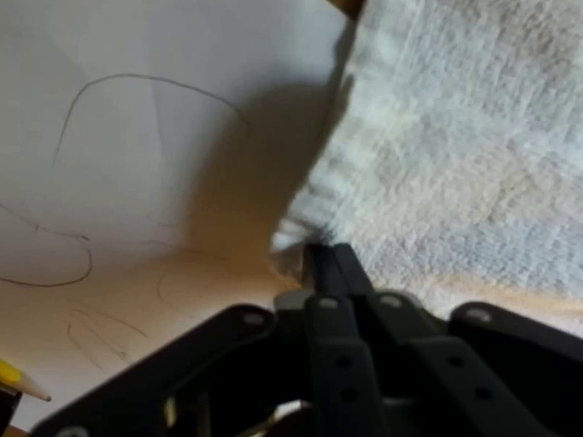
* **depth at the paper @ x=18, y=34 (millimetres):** 153
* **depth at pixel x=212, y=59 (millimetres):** 161
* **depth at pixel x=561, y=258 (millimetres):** 192
